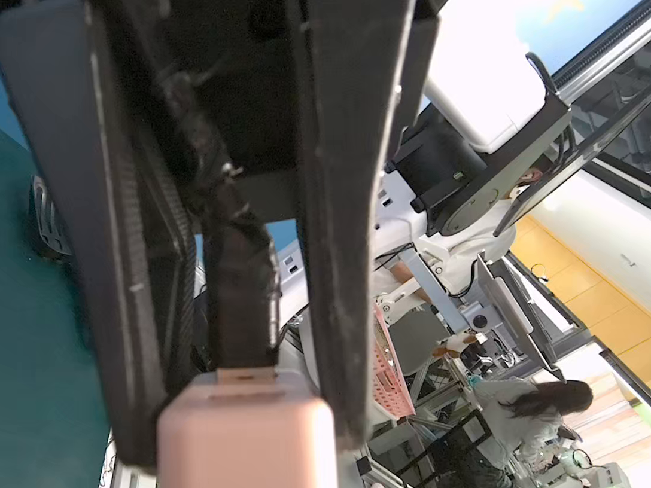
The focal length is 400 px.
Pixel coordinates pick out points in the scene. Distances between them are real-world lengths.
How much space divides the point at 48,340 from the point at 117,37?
37.0 centimetres

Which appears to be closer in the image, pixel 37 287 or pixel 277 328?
pixel 277 328

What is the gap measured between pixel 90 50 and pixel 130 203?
0.075 feet

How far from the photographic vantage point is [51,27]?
63 millimetres

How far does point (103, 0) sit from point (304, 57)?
3.4cm

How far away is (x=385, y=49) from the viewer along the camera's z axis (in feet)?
0.227

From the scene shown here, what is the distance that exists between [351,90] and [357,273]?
0.027m

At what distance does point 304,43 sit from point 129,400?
62 millimetres

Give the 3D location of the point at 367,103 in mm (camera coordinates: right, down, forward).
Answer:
(6, -20, 69)

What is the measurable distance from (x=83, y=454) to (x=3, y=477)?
66mm

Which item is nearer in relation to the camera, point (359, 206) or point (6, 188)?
point (359, 206)

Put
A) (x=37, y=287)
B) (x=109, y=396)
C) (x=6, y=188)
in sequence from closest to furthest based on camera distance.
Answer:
(x=109, y=396), (x=37, y=287), (x=6, y=188)

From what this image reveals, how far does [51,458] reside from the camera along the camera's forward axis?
0.898 ft

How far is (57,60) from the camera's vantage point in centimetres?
6.2

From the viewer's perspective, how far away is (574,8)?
2.261 ft

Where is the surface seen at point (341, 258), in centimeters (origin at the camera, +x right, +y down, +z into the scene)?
(0.2, 0.3, 6.7)

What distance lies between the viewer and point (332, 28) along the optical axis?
0.225ft

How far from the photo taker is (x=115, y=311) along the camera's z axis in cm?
6.1

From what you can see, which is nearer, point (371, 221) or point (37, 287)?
point (371, 221)

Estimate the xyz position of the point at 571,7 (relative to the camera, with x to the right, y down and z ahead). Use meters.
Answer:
(0.335, -0.303, 0.688)

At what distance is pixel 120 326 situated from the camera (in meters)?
0.061

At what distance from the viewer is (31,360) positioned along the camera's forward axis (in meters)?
0.309

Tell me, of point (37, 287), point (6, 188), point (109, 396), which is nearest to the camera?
point (109, 396)
